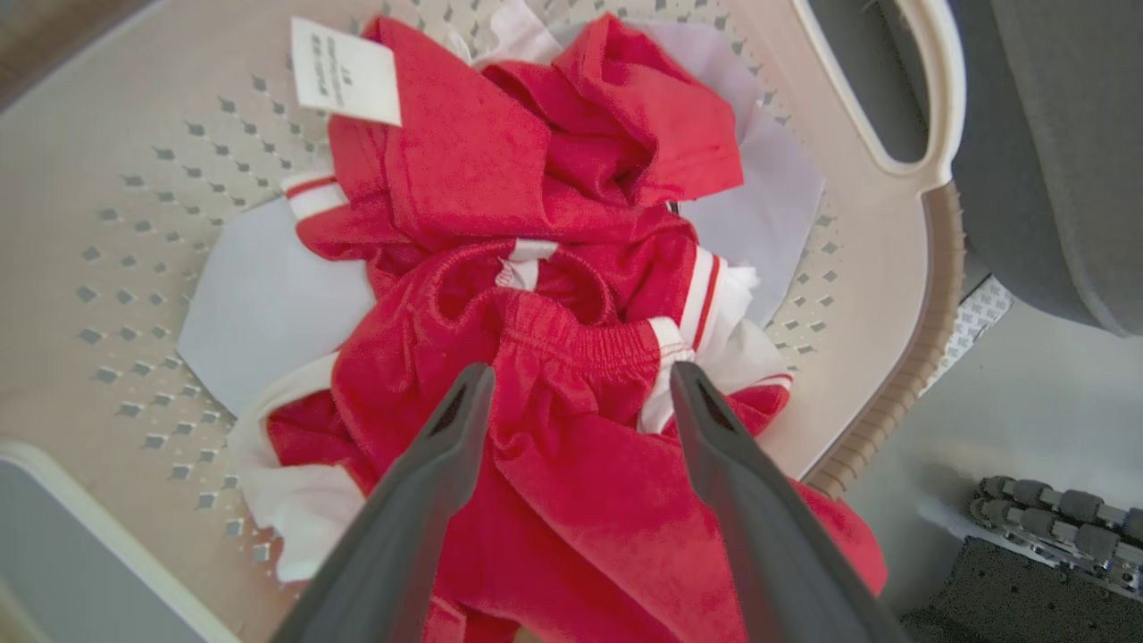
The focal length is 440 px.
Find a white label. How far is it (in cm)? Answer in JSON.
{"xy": [345, 71], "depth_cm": 13.7}
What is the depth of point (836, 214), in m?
0.194
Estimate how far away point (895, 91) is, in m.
0.311
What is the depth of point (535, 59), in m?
0.194
